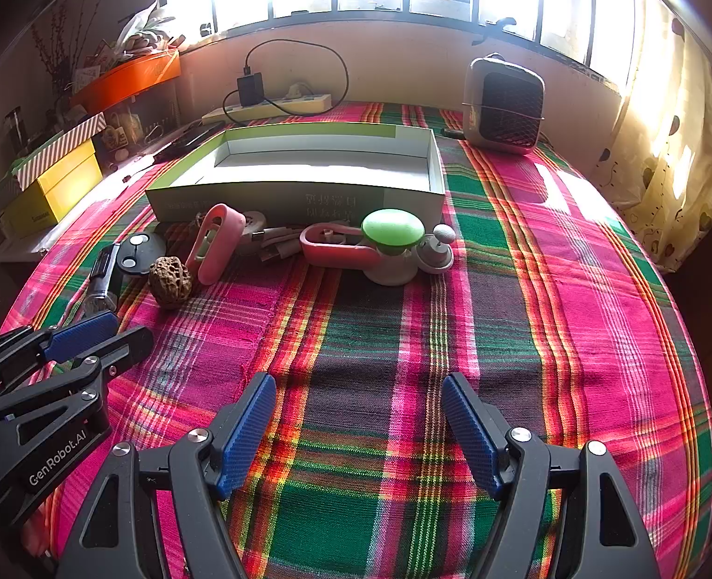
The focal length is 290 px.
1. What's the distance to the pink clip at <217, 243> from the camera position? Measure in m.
Close to 0.151 metres.
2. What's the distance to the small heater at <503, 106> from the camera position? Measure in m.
Close to 0.275 metres.
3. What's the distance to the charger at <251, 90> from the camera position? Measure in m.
Close to 0.425 metres.
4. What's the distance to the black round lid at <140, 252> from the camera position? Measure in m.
Close to 0.165 metres.
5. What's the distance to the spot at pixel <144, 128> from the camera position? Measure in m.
Close to 0.420 metres.
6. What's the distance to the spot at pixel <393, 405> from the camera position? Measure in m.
Close to 0.115 metres.
